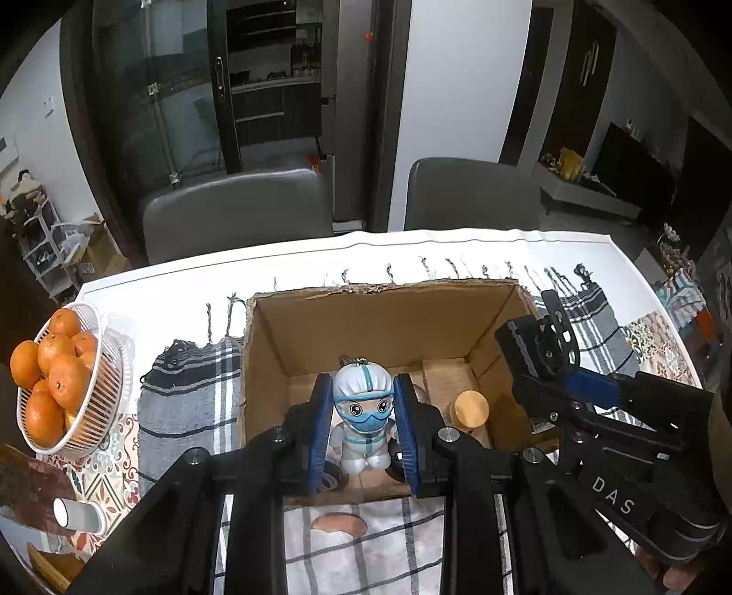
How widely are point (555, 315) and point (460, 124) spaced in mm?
1334

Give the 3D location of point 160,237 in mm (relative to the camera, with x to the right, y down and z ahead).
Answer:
(-379, -138, 417)

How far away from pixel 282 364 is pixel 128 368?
26.8 centimetres

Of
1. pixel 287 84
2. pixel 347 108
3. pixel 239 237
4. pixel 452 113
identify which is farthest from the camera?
pixel 287 84

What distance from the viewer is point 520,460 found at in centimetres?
6.3

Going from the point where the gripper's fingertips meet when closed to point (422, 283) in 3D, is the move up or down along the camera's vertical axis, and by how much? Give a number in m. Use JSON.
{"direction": "up", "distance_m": 0.056}

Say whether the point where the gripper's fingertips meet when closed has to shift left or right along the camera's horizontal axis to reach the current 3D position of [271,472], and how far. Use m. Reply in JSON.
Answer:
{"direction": "left", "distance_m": 0.024}

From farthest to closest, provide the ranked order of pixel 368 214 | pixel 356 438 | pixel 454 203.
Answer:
1. pixel 368 214
2. pixel 454 203
3. pixel 356 438

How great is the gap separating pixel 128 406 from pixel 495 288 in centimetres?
46.6

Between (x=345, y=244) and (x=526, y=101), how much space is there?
281.3 centimetres

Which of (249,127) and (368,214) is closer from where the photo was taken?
(368,214)

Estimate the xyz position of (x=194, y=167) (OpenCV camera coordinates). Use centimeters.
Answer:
(-82.4, -70.4, 106.9)

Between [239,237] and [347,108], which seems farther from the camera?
[347,108]

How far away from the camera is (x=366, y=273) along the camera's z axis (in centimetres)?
43.2

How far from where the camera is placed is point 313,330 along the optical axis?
9.53 inches

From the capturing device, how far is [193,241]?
0.445 metres

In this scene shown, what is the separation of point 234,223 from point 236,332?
21.6 centimetres

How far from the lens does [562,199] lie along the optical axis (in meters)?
1.894

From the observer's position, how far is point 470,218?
21.53 inches

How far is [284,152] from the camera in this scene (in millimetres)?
2418

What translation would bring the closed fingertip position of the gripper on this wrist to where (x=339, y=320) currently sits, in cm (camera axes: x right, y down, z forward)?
(-1.9, -2.7, 10.5)

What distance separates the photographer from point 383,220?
1.458 m

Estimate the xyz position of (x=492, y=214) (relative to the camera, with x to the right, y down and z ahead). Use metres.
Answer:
(0.289, -0.214, 0.553)

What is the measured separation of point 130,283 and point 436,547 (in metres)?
0.633

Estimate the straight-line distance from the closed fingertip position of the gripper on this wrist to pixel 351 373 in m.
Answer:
0.024

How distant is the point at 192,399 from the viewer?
29.0 centimetres

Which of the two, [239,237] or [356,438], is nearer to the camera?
[356,438]
